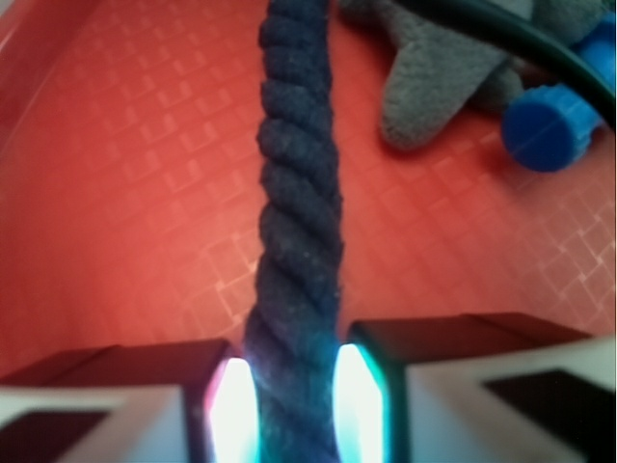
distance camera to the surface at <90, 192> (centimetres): 8.4
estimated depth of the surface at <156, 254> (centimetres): 8.1
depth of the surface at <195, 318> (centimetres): 7.8
